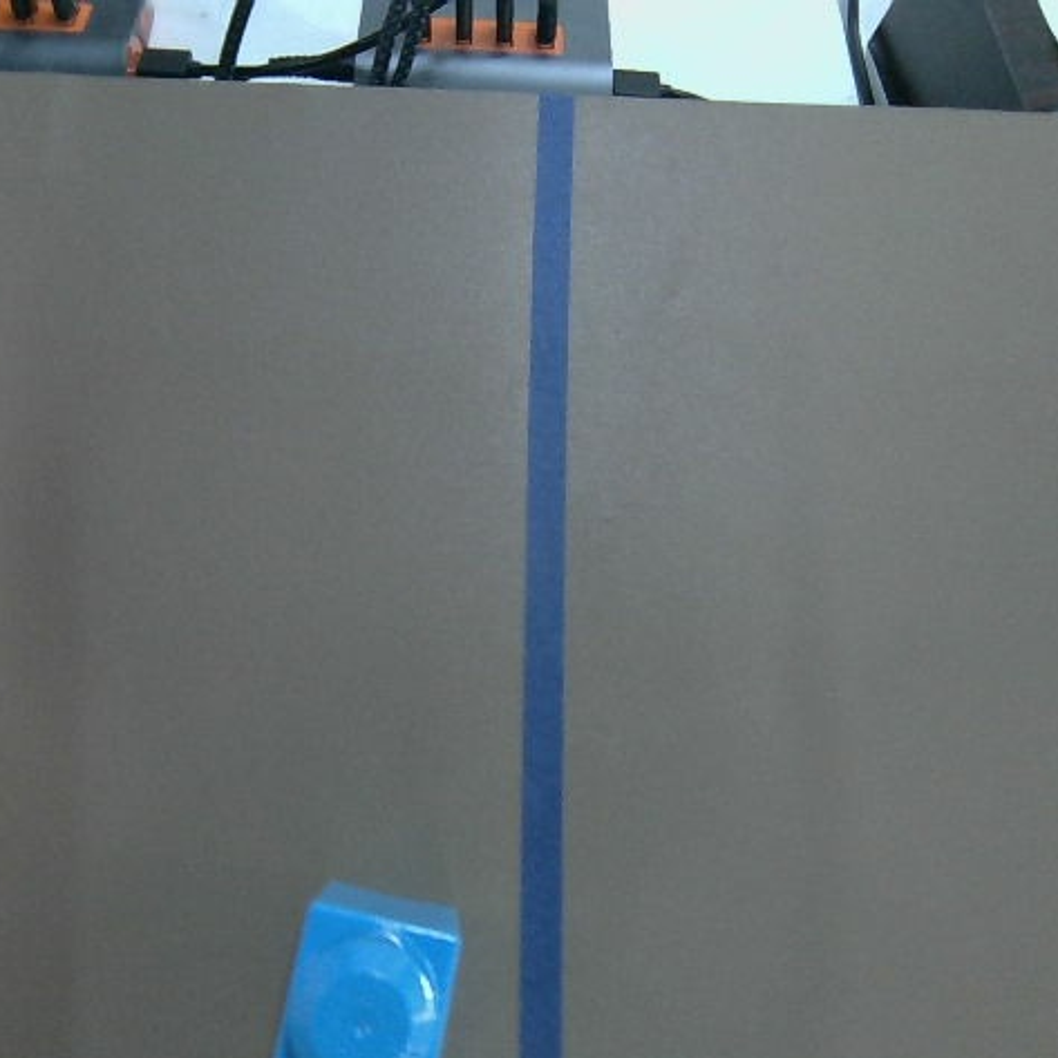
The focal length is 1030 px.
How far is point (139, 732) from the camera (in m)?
0.250
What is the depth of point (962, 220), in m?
0.287
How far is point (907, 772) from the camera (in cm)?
25.4
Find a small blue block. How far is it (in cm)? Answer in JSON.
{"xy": [379, 956], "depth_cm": 19.6}
